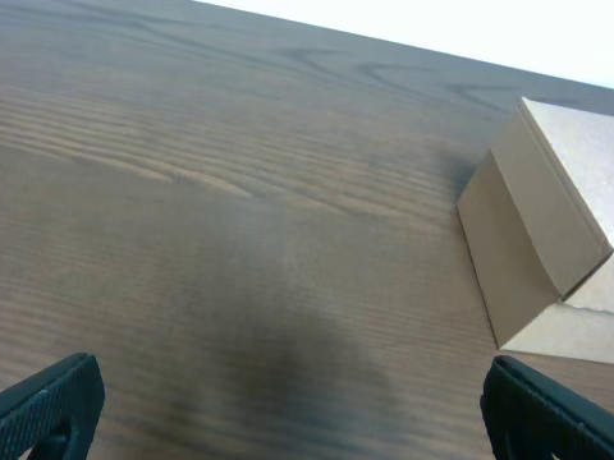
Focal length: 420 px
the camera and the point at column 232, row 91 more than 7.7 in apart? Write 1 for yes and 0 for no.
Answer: 1
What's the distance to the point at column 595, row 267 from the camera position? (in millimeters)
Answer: Approximately 198 mm
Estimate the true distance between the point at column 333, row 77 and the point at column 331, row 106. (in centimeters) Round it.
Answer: Approximately 6 cm
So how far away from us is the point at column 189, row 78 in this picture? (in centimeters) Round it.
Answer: Approximately 41 cm
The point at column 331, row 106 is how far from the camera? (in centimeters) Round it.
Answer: Approximately 42 cm
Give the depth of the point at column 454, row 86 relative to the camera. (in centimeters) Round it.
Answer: Approximately 51 cm
